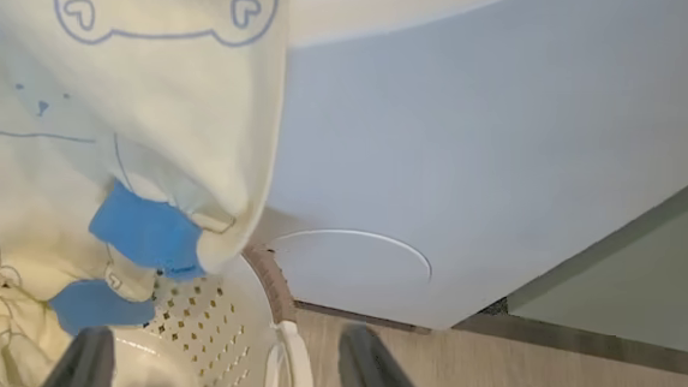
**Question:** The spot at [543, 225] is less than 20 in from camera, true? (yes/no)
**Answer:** Yes

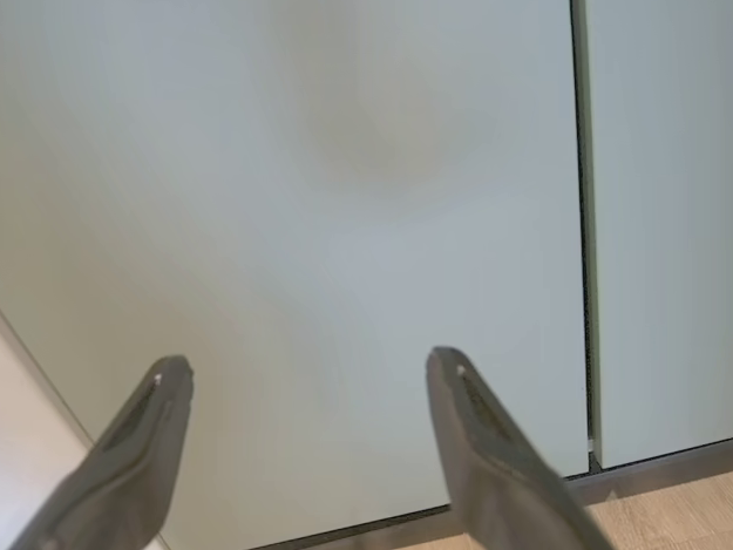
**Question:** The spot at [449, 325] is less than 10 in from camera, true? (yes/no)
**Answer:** No

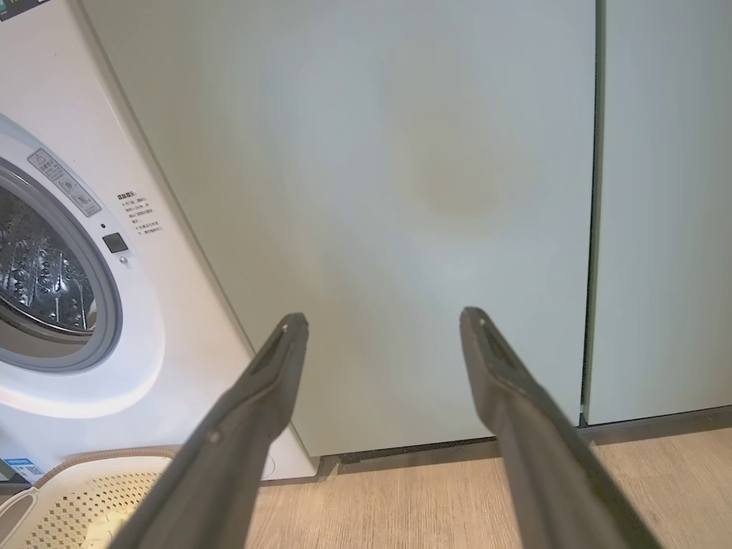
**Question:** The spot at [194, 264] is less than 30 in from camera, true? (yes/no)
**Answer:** Yes

